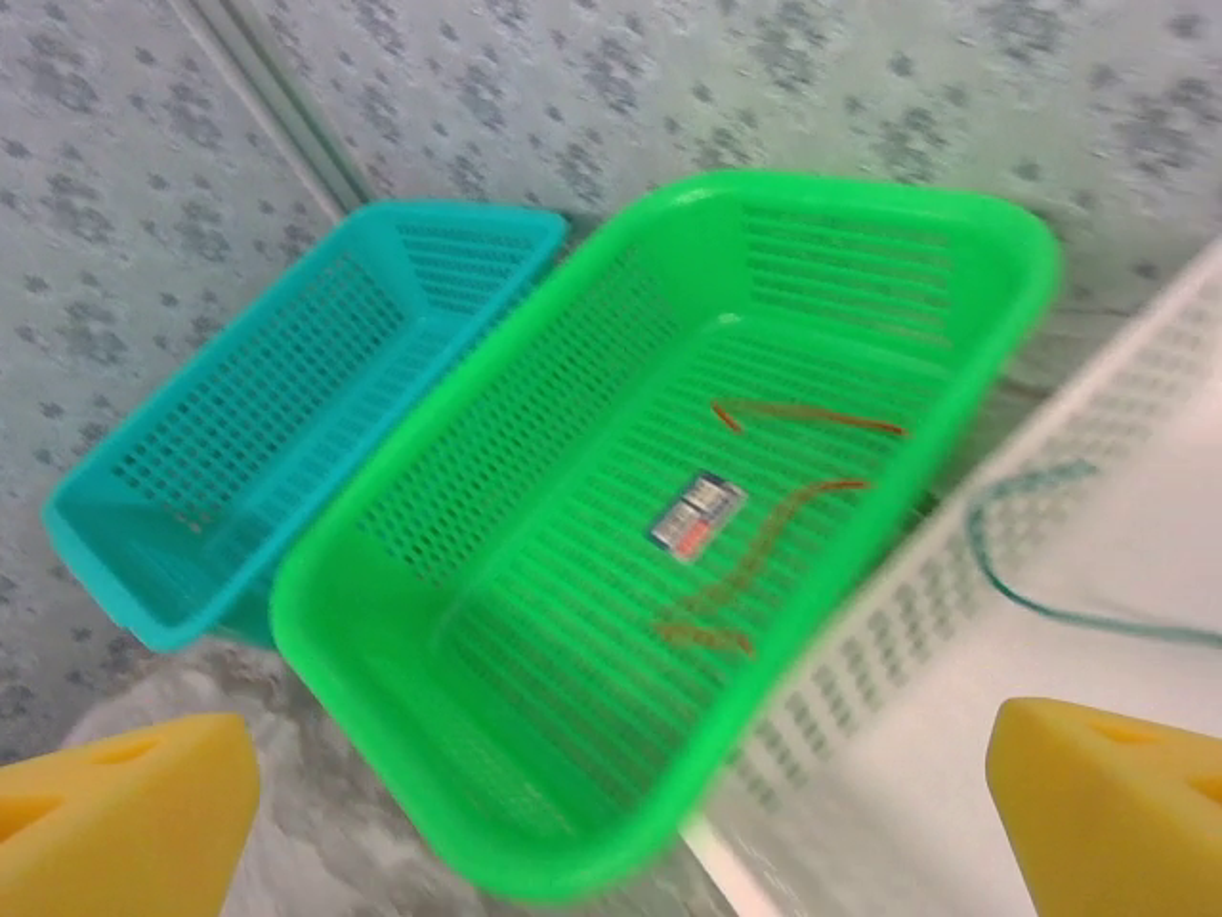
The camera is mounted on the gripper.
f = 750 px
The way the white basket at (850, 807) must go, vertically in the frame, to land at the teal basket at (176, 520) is up.
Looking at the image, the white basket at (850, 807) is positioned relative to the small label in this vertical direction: down.
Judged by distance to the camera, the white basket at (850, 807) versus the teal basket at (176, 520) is closer.
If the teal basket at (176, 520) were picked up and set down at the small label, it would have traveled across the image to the right.
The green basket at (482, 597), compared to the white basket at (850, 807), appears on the left side in the image.
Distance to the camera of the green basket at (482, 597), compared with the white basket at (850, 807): farther.
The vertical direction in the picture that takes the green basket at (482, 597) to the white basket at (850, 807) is down.
